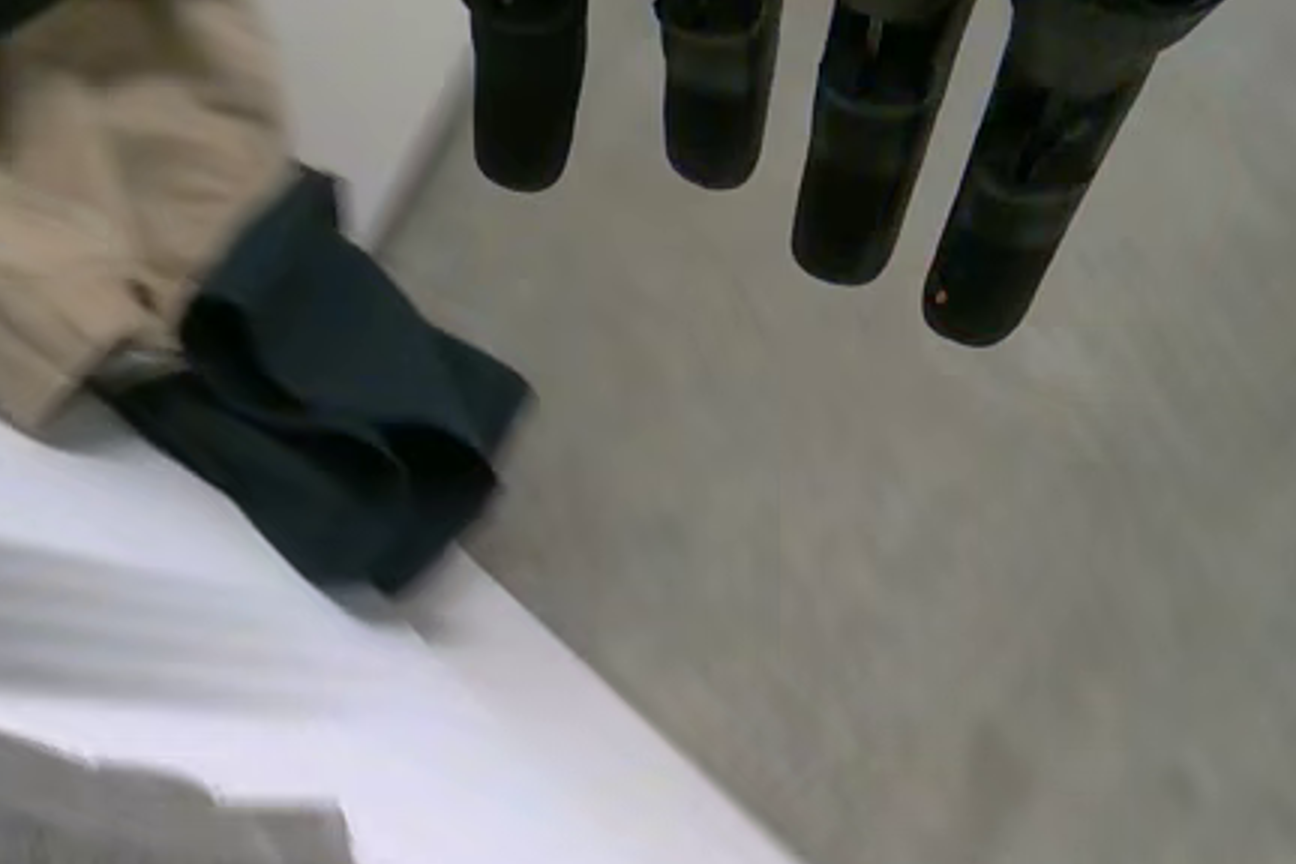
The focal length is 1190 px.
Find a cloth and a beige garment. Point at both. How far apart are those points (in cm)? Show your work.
Cloth: pixel (343, 418), depth ≈ 58.7 cm
Beige garment: pixel (121, 118), depth ≈ 63.1 cm
Difference in the image plane ≈ 21.0 cm
Depth difference = 63.1 - 58.7 = 4.4 cm
Distance = √(difference in the image plane² + depth difference²) = √(21.0² + 4.4²) = 21.5 cm
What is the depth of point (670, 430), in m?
0.74
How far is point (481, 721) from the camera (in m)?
0.55
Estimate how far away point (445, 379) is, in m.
0.63
